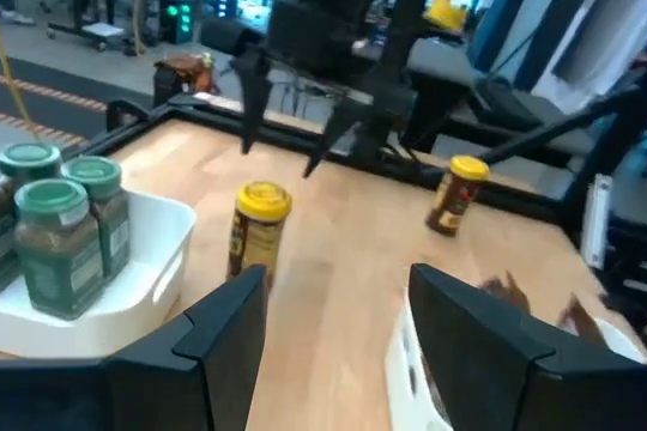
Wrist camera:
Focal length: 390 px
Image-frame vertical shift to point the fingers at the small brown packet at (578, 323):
Down.
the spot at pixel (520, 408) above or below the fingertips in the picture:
Below.
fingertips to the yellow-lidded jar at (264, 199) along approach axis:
0.223 m.
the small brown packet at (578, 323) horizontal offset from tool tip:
Right: 0.184 m.
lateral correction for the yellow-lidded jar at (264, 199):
Left: 0.042 m.
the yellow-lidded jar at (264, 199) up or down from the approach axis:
Down.
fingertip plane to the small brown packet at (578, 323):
0.132 m.
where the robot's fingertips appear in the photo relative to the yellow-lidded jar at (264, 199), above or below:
Below.
